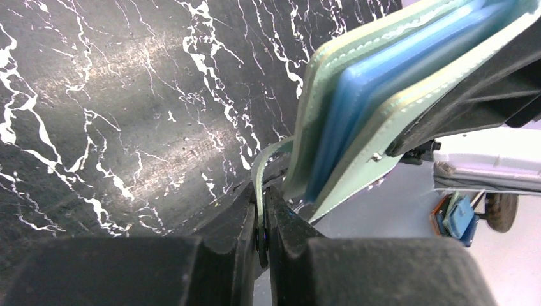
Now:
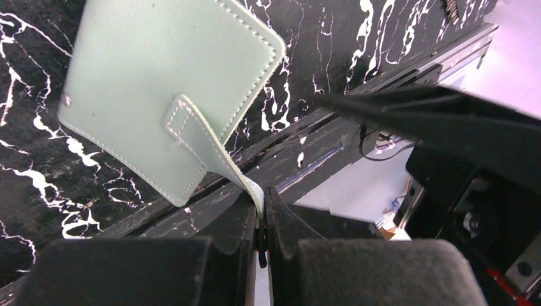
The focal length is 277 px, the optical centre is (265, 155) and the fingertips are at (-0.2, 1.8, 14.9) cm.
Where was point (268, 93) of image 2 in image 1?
[241, 141]
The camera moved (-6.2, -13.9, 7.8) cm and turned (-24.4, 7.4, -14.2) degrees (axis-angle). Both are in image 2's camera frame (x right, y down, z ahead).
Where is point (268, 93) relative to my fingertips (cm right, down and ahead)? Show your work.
Same point in image 1: (241, 141)
Lens distortion: small
With the camera's turn undone = (241, 141) rotated by (24.4, -7.4, 14.2) degrees = (220, 0)
Parallax in y = 0 - 93 = -93 px
Pixels from centre = 0 - 155 = -155 px
Depth = (focal length × move down - pixels from centre × move ahead) / parallax = (277 × (-13.9) - (-155) × 7.8) / (-93) = (-3850.3 - (-1209)) / (-93) = -2641.3 / (-93) = 28.4 cm
Right of the camera = (x - centre x) × depth / focal length = (268 - 265) × 28.4 / 277 = 0.3 cm
Down from the camera = (y - centre y) × depth / focal length = (93 - 155) × 28.4 / 277 = -6.4 cm
From the fingertips = (right, down, depth) - fingertips = (0.3, -6.4, 28.4) - (-0.2, 1.8, 14.9) = (0.5, -8.2, 13.5) cm
Is that point where the fingertips would close? no
